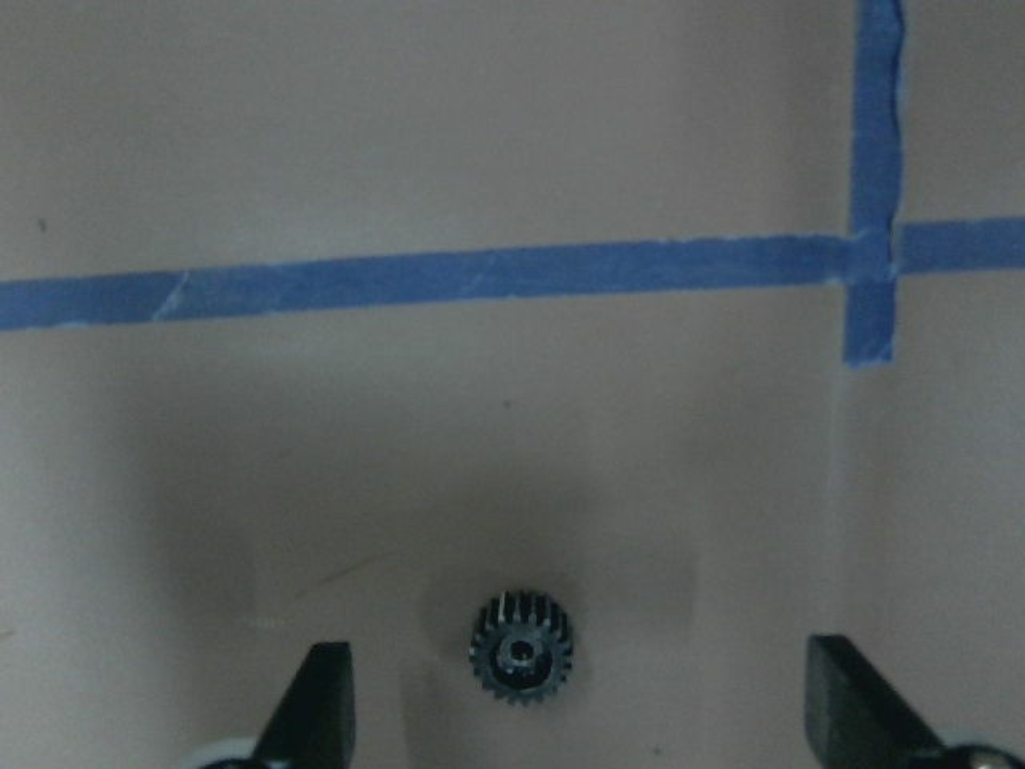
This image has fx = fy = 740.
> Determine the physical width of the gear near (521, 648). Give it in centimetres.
2.1 centimetres
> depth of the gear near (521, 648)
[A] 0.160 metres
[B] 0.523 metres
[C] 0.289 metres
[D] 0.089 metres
[A]
